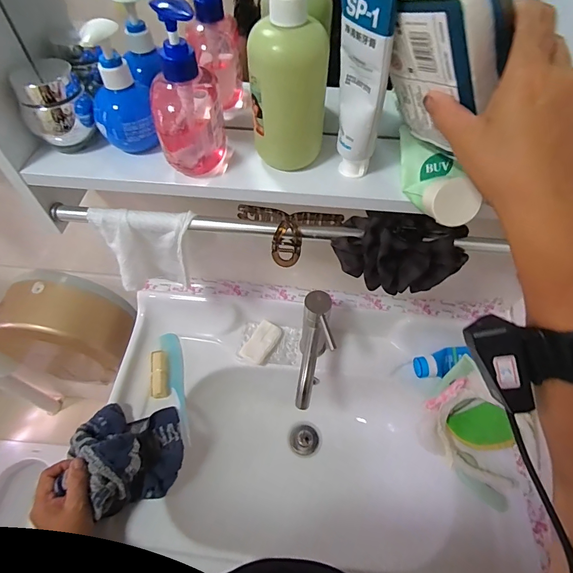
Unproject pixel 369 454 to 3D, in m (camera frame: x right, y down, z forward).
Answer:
(0.166, 0.338, 0.755)

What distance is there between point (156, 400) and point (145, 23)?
0.580 metres

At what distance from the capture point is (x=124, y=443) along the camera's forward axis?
1.891 feet

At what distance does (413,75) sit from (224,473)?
790 mm

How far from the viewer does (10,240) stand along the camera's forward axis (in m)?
0.758

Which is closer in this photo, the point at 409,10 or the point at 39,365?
the point at 409,10

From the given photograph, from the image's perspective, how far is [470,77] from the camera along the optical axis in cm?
26.2

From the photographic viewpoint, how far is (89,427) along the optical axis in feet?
2.001

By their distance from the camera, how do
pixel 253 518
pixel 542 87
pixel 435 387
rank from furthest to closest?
1. pixel 253 518
2. pixel 435 387
3. pixel 542 87

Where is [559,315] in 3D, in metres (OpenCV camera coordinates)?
(0.178, 0.019, 0.245)

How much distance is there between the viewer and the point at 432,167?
37.5 cm

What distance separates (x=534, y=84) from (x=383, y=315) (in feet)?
1.710

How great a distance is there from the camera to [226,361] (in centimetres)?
73.4

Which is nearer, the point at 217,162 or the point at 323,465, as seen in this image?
the point at 217,162

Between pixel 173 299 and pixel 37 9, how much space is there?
46.7cm

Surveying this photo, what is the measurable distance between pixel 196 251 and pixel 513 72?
55.2 cm

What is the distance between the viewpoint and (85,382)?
5.061 ft

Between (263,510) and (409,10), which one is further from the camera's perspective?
(263,510)

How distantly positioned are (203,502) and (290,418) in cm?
24.9

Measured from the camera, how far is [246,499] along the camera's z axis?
0.787 meters

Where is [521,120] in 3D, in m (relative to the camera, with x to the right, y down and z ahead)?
(0.147, -0.104, 0.235)

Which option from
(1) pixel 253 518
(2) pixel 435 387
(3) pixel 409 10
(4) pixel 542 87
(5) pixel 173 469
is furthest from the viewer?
(1) pixel 253 518

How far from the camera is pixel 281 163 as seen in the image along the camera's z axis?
0.394 m
